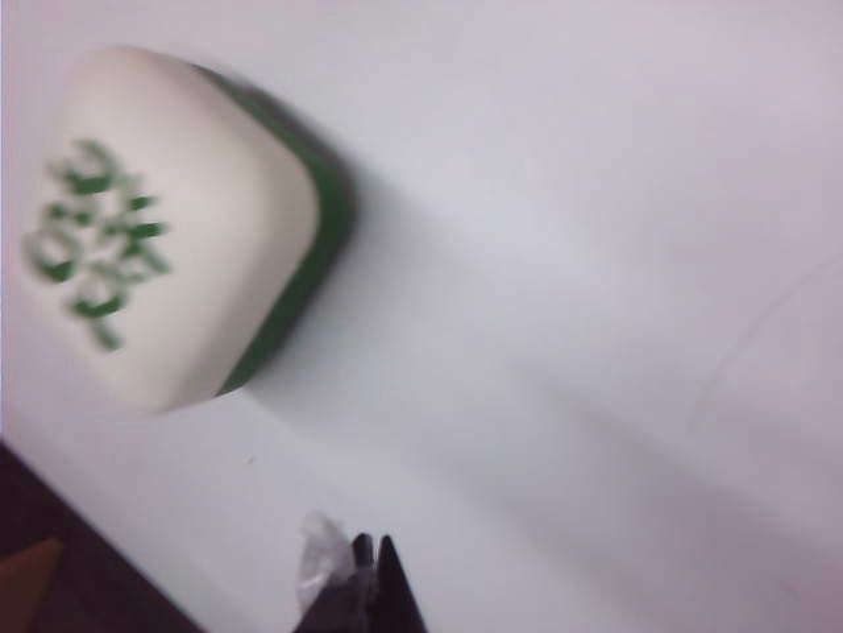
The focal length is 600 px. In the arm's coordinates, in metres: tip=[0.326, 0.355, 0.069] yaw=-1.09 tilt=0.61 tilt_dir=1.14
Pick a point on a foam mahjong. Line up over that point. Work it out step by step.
Foam mahjong: pixel (171, 224)
Where the gripper would land: (539, 407)
Gap right in the picture ≈ -0.093 m
Gap up in the picture ≈ 0.055 m
Picture right, in the arm's axes = (cos(yaw), sin(yaw)) = (cos(-1.09), sin(-1.09)) = (0.462, -0.887)
Picture up, in the arm's axes = (-sin(yaw), cos(yaw)) = (0.887, 0.462)
Move = gap right × picture right + gap up × picture up = -0.093 × (0.462, -0.887) + 0.055 × (0.887, 0.462) = (0.006, 0.108) m
New position = tip + move = (0.326, 0.355) + (0.006, 0.108) = (0.332, 0.463) m
Distance to move = √(0.006² + 0.108²) = 0.108 m
Already lined up (within 0.02 m)? 0.108 ≥ 0.02, so no
